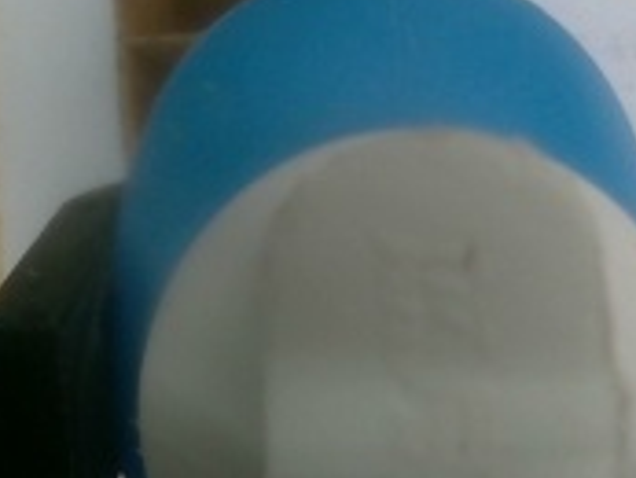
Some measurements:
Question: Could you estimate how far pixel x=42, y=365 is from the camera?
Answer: Roughly 7.2 centimetres

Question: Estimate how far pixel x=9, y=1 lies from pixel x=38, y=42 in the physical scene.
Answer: Roughly 3.1 centimetres

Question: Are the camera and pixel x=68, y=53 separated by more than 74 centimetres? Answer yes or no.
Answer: No

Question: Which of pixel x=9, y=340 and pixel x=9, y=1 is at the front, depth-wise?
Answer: Pixel x=9, y=340

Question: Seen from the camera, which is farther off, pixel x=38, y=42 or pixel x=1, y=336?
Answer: Pixel x=38, y=42

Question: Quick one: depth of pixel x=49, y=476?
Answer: Roughly 7.5 centimetres

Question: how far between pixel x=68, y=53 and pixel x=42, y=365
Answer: Roughly 41.0 centimetres

